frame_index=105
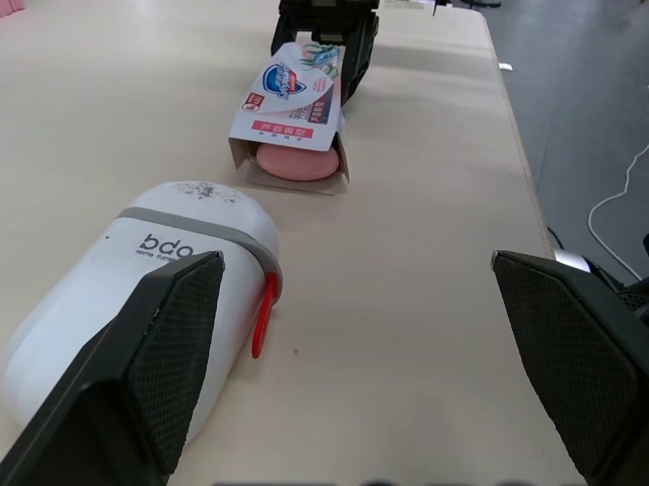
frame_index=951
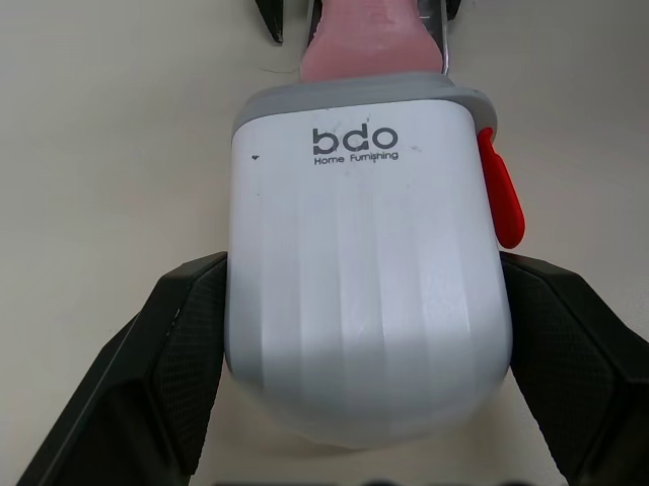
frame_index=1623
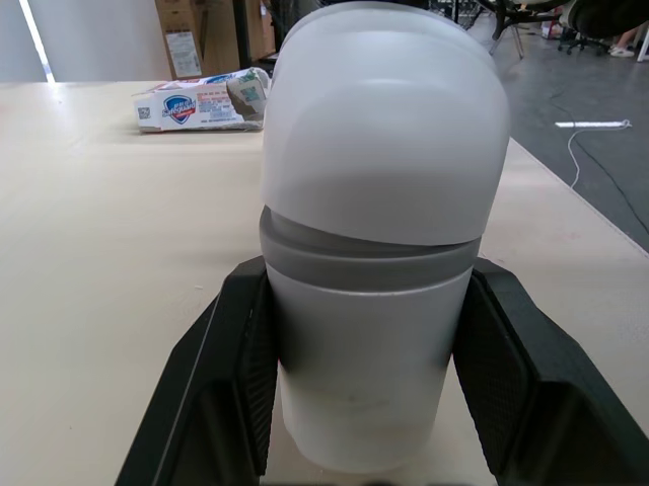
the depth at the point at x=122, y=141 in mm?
376
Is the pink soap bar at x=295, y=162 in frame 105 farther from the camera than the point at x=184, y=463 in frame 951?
Yes.
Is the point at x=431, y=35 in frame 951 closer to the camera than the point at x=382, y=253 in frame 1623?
No.
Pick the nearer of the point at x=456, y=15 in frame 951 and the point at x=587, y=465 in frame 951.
point at x=587, y=465 in frame 951
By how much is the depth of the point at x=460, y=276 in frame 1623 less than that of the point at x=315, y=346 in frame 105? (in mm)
80
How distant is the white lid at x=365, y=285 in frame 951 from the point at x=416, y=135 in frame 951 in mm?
37
